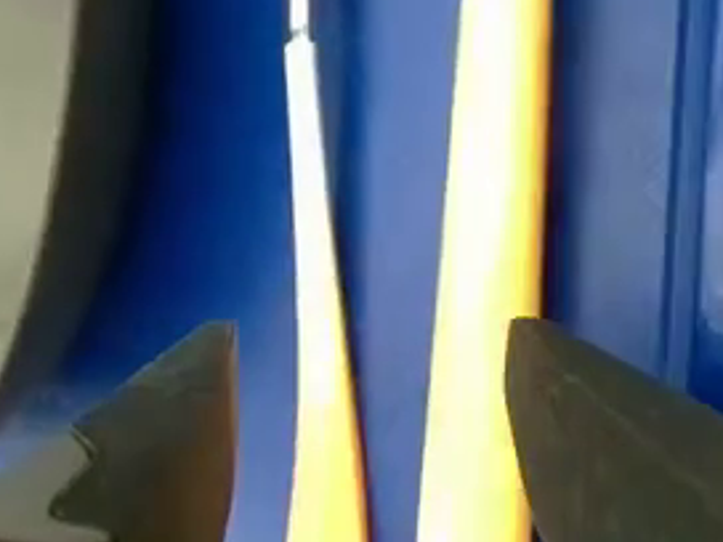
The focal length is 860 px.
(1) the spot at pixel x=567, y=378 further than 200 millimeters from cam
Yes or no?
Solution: no
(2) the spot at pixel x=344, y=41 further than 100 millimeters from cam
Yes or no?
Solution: yes
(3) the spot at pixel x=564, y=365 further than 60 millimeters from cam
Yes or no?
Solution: yes
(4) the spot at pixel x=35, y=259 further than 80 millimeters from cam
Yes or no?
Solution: yes
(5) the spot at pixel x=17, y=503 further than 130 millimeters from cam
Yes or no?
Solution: no
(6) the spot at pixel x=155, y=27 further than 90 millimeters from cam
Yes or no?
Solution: yes
